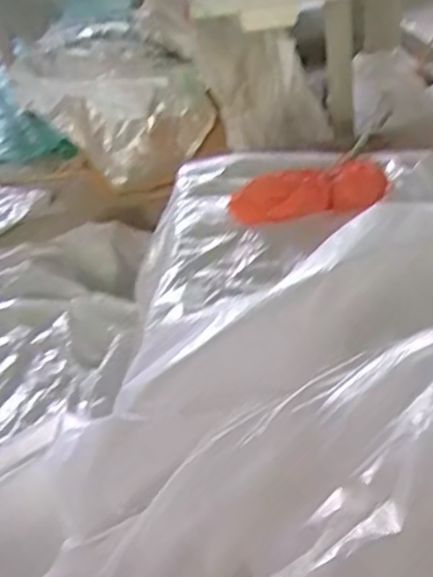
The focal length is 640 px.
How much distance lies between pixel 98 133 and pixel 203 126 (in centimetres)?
29.4

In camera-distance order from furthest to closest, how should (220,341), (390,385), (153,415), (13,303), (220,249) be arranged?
(13,303) → (220,249) → (153,415) → (220,341) → (390,385)

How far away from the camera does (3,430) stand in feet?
4.537

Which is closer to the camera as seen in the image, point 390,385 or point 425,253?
point 390,385

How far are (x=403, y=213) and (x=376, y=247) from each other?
0.036m

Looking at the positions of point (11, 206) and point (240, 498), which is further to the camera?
point (11, 206)

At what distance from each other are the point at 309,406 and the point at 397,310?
0.309 feet

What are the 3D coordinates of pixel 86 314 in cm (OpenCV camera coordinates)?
(-30.2, 6.5, 157.3)

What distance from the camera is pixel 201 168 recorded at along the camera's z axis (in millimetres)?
1226

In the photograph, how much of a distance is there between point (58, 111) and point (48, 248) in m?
0.402

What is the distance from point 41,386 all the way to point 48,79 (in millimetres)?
841

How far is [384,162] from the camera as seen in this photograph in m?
1.107

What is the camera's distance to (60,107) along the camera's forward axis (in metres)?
1.929

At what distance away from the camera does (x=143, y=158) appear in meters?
1.931

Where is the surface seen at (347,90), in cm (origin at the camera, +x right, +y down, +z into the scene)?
(31.3, -46.9, 153.3)

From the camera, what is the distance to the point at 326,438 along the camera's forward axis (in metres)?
0.406

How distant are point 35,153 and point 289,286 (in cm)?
213.0

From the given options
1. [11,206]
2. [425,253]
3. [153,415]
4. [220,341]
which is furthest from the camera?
[11,206]

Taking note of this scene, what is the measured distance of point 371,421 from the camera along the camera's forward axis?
15.40 inches

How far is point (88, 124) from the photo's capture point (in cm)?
185.3

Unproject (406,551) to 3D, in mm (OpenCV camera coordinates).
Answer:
(87, 120, 278)

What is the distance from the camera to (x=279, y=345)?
20.00 inches
